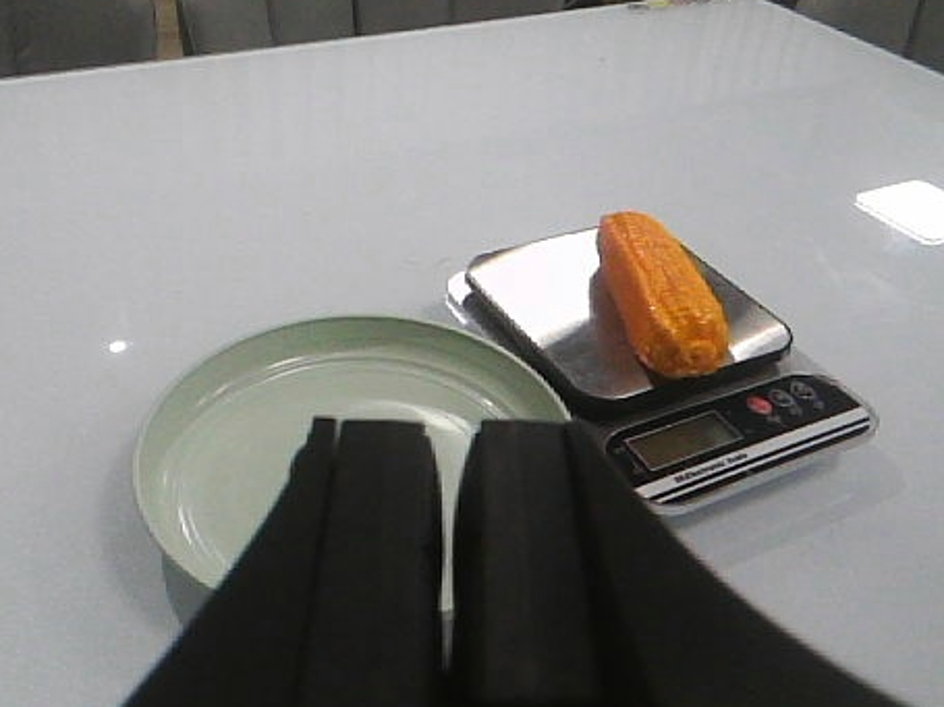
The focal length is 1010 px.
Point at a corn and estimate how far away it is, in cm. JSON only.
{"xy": [677, 326], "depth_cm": 47.4}
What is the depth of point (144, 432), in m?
0.452
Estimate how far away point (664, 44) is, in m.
1.021
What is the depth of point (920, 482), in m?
0.499
